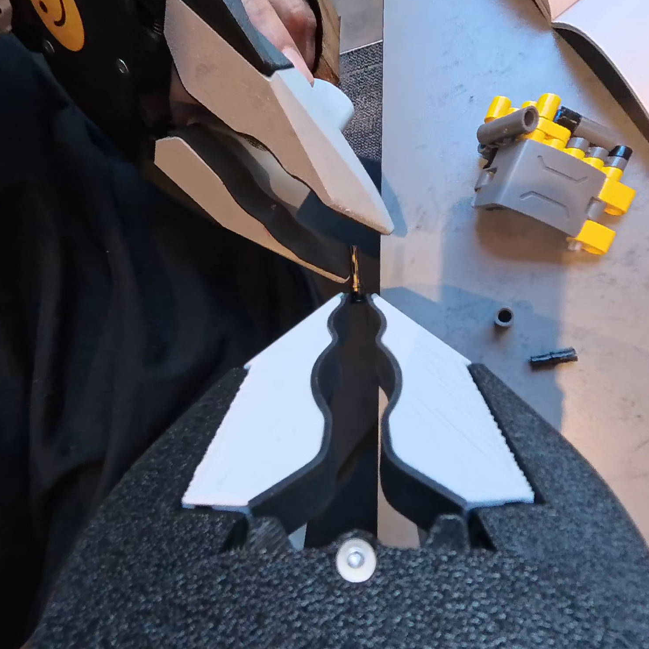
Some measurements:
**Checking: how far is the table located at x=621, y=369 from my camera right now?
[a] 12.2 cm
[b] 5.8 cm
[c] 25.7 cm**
a

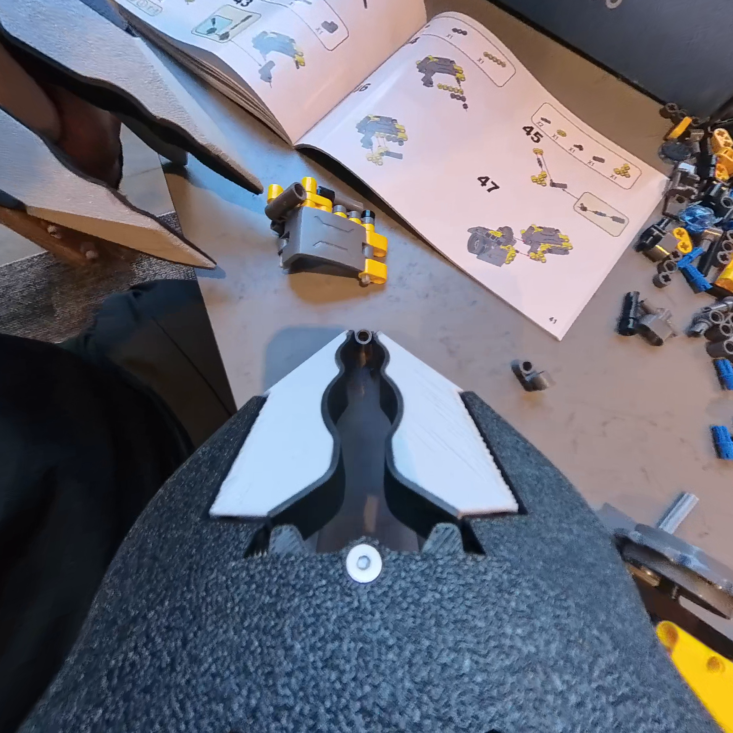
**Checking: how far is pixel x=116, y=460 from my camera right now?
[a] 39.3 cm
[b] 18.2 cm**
b

